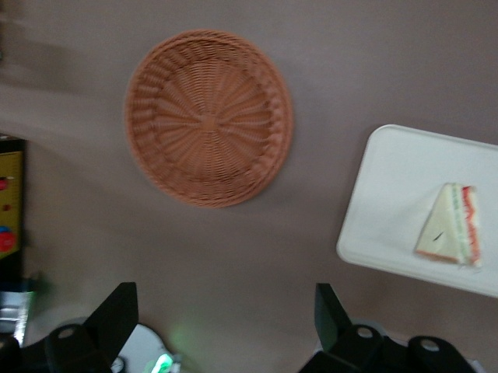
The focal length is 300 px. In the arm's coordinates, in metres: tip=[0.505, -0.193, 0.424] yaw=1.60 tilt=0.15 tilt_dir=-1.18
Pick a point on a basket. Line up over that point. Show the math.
Basket: at (208, 116)
Where the gripper would land: (273, 174)
Offset right in the picture ≈ -0.119 m
Offset up in the picture ≈ 0.100 m
Picture right, in the arm's axes = (cos(yaw), sin(yaw)) = (cos(1.60), sin(1.60)) = (-0.029, 1.000)
Picture up, in the arm's axes = (-sin(yaw), cos(yaw)) = (-1.000, -0.029)
Move = offset right × picture right + offset up × picture up = -0.119 × (-0.029, 1.000) + 0.100 × (-1.000, -0.029) = (-0.097, -0.122) m
Goal = tip + move = (0.505, -0.193) + (-0.097, -0.122) = (0.408, -0.315) m
Length of the move = √((-0.097)² + (-0.122)²) = 0.156 m
Lined up before the move (within 0.02 m)? 0.156 ≥ 0.02, so no
